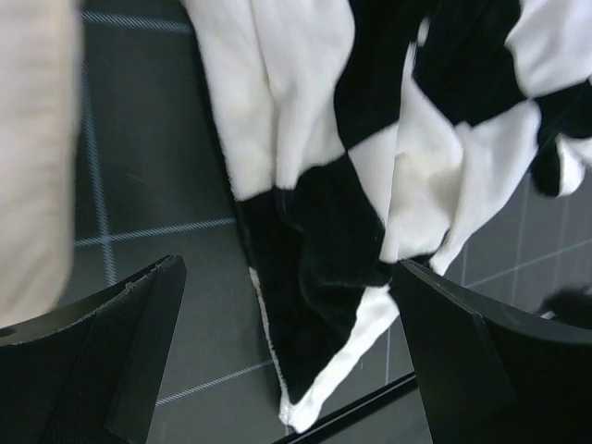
Prompt: Need depth of the spot at pixel (517, 155) from the camera. Tell me briefly.
Response: Roughly 0.293 metres.

Prompt: Depth of the spot at pixel (65, 425) from the viewer? Answer in a sentence.
Response: It's 0.074 metres away.

Prompt: Assess if the spot at pixel (2, 280) is at a larger distance from the camera than the spot at pixel (364, 380). Yes or no?
Response: no

Prompt: Say the depth of the spot at pixel (103, 240). Tell me briefly.
Response: Somewhere near 0.189 metres.

Prompt: Judge whether the spot at pixel (443, 149) lies more than 0.2 metres away from the camera. Yes or no?
Response: yes

Prompt: Distance of the spot at pixel (59, 397) from the lens? Tell me briefly.
Response: Estimated at 0.071 metres.

